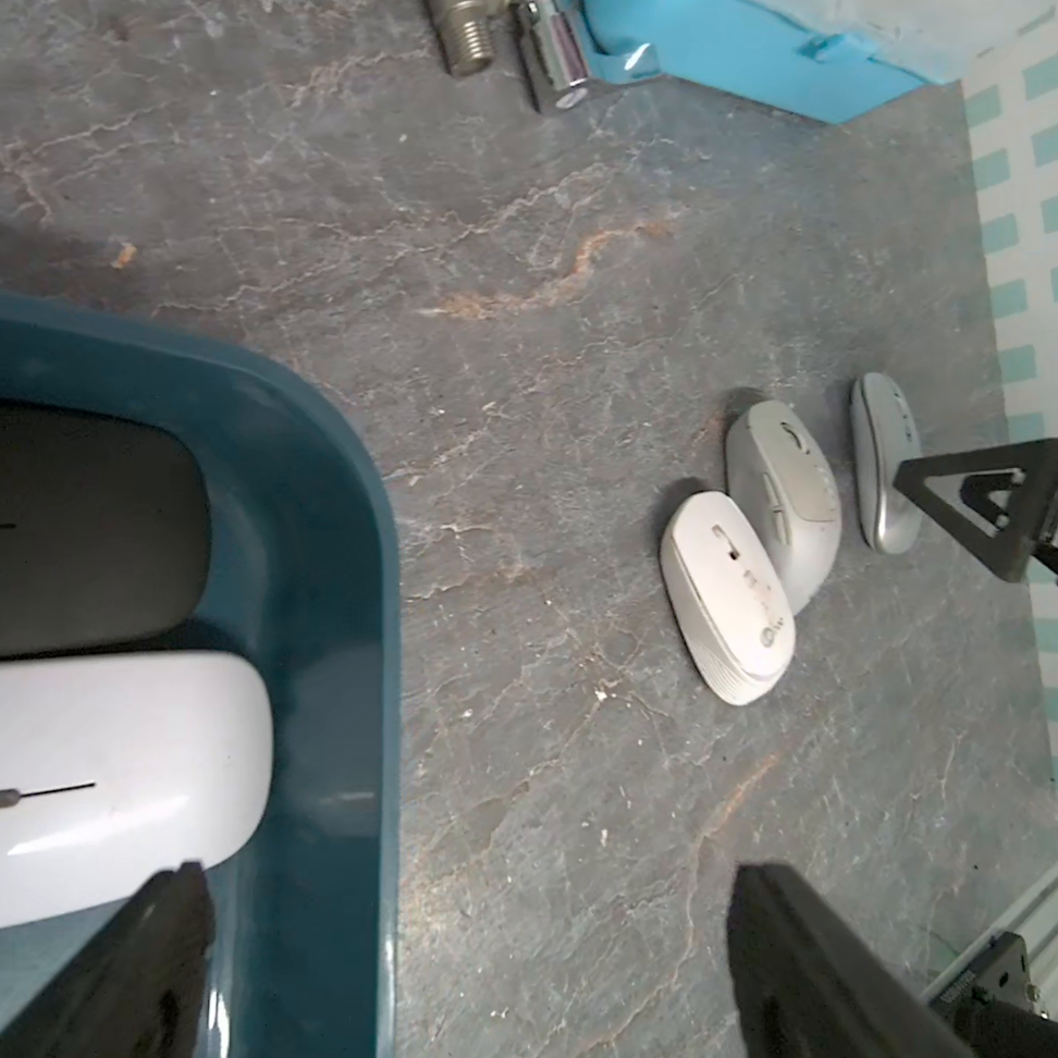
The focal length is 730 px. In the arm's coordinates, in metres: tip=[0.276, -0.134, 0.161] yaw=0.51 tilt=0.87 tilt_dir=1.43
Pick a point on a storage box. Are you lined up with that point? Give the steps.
Storage box: pixel (376, 660)
Where the gripper would land if lowered vertically: (189, 781)
Offset right in the picture ~ 0.036 m
Offset up in the picture ~ 0.029 m
Picture right, in the arm's axes = (cos(yaw), sin(yaw)) = (cos(0.51), sin(0.51)) = (0.873, 0.488)
Picture up, in the arm's axes = (-sin(yaw), cos(yaw)) = (-0.488, 0.873)
Move = offset right * picture right + offset up * picture up = 0.036 * (0.873, 0.488) + 0.029 * (-0.488, 0.873) = (0.017, 0.043) m
Target = tip + move = (0.276, -0.134) + (0.017, 0.043) = (0.293, -0.091) m
Length of the move = sqrt(0.017**2 + 0.043**2) = 0.046 m
Lined up (within 0.02 m)? 0.046 >= 0.02, so no
